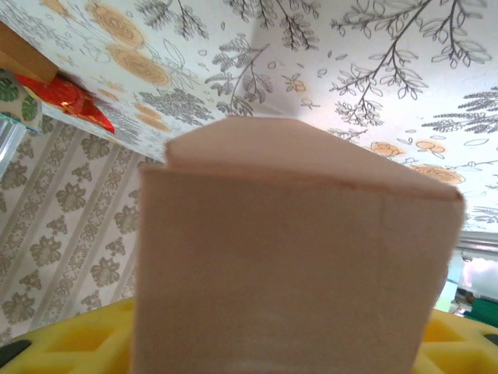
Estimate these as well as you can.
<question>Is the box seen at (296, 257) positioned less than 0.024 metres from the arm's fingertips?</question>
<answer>No</answer>
